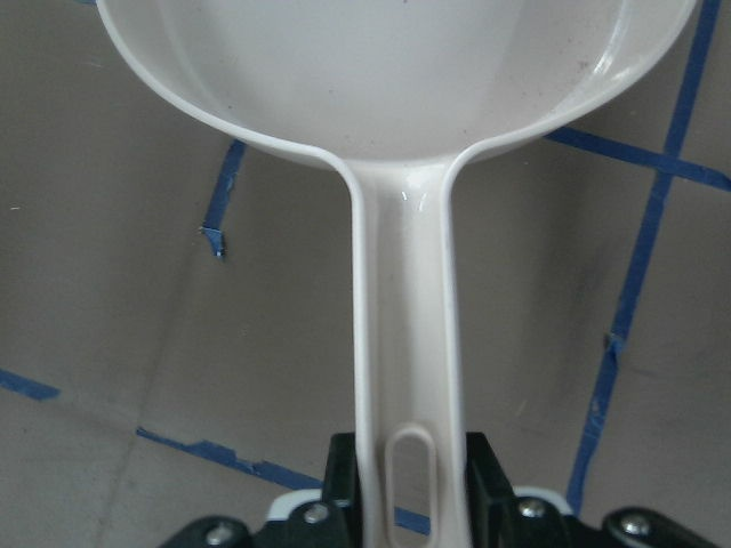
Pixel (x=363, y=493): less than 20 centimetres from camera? yes
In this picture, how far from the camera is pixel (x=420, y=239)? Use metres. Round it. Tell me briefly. Along the camera's viewing axis, pixel (x=420, y=239) is 0.16 metres out.
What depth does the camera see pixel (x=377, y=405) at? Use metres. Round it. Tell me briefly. Relative to the camera, pixel (x=377, y=405) sits at a depth of 0.15 metres.
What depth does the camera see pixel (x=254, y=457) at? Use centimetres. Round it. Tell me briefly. The depth of pixel (x=254, y=457) is 29 centimetres.
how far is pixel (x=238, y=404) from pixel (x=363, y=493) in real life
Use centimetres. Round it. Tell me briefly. A string stretched from pixel (x=363, y=493) to pixel (x=238, y=404) would measure 18 centimetres.
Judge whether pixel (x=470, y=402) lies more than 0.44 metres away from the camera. no
